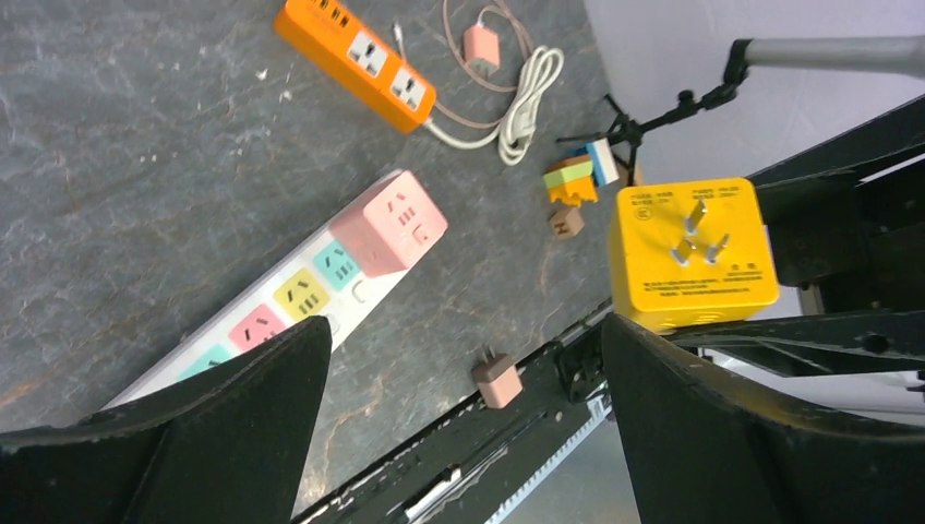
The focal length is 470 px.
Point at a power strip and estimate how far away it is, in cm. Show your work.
Position in the image: (322, 30)
Edge pixels: (339, 82), (376, 36)
Size in the image = sqrt((376 - 339)**2 + (82 - 36)**2) = 59 px
True size ~ 5.7 cm
Distance from the camera = focal length * true size / size in the image = 470 * 5.7 / 59 = 45.4 cm
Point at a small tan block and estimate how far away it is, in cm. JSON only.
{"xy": [566, 223], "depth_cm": 61.5}
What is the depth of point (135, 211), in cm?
32.7
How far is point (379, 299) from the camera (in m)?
0.41
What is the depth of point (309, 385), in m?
0.13
